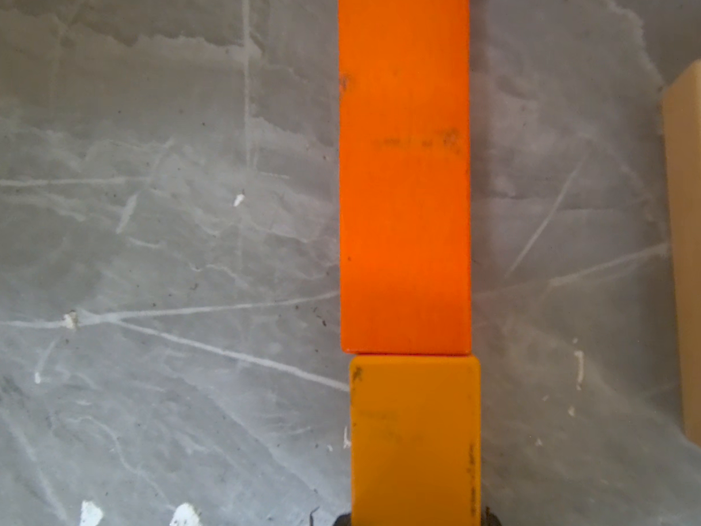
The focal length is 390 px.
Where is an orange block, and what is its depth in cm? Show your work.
Pixel: (415, 396)
Edge pixels: (352, 507), (480, 506)
Size in the image = √((480 − 352)² + (507 − 506)²) = 128 px
True size ≈ 2.6 cm
Depth = focal length × true size / size in the image = 390 × 2.6 / 128 = 7.9 cm
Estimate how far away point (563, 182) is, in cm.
9.3
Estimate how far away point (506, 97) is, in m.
0.095
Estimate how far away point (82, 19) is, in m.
0.109
